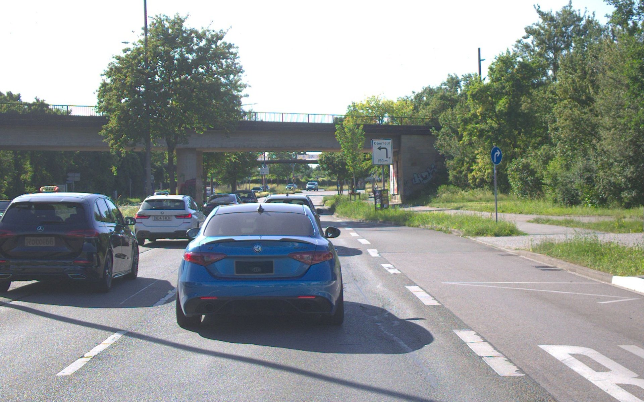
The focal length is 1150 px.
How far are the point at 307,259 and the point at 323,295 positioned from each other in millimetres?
406

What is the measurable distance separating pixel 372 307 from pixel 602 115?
3785 cm

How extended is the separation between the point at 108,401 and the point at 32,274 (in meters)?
7.86

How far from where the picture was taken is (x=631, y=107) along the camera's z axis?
45.8 meters

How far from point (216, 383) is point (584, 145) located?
44.3 metres

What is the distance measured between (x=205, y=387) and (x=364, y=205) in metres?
52.6

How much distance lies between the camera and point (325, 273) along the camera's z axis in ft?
39.1

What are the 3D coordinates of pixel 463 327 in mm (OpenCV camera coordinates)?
(1687, 1519, 13494)

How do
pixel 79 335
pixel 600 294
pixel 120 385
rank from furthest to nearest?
pixel 600 294 > pixel 79 335 > pixel 120 385

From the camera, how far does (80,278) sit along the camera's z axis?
53.1ft

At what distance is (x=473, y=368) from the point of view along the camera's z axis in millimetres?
10346

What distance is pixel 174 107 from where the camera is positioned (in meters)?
59.7

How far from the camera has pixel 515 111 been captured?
7967 centimetres

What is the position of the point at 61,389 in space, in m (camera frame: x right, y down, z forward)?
(-2.07, 1.53, 9.22)

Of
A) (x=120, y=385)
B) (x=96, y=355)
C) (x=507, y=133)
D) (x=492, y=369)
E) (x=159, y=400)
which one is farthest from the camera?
(x=507, y=133)

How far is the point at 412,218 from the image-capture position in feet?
166

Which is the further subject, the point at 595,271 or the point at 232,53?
the point at 232,53

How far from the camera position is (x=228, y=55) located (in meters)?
62.4

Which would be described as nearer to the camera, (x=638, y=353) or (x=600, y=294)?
(x=638, y=353)

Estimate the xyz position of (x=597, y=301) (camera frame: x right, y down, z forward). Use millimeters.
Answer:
(4078, 1522, 16852)

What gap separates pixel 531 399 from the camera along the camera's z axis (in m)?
8.78

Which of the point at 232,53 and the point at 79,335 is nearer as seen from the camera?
the point at 79,335

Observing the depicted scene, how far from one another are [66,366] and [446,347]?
12.5 ft
